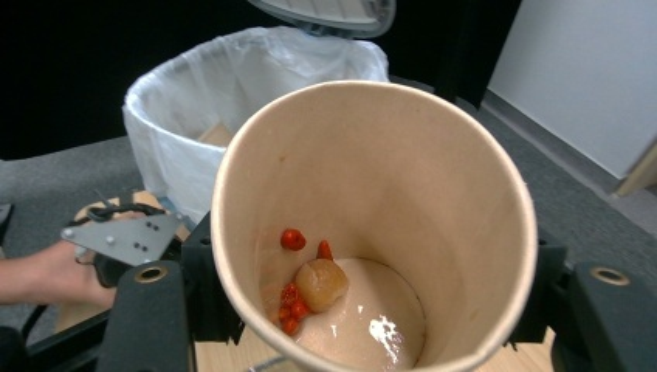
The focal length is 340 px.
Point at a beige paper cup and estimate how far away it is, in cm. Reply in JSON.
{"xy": [361, 165], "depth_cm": 12.0}
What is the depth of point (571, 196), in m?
1.331
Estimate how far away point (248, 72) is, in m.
0.386
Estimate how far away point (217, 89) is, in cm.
37.0
